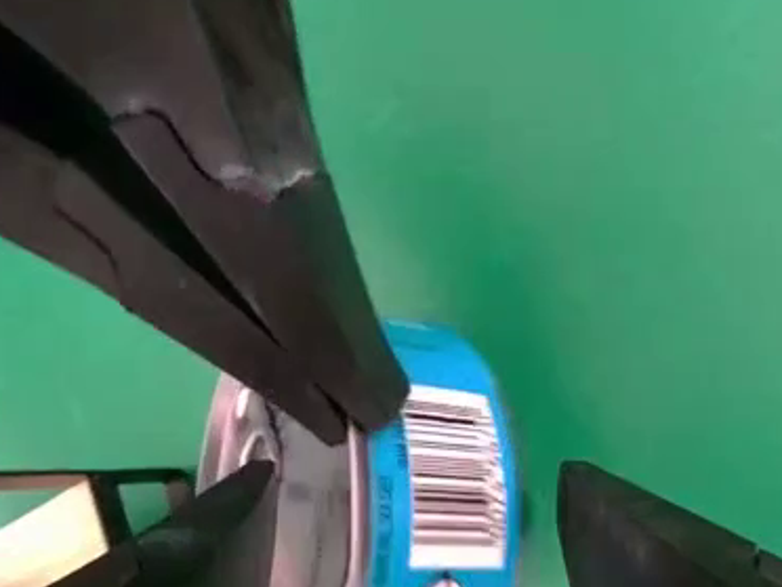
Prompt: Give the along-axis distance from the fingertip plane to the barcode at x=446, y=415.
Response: 0.007 m

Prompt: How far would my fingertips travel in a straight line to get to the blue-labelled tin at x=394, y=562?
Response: 0.013 m

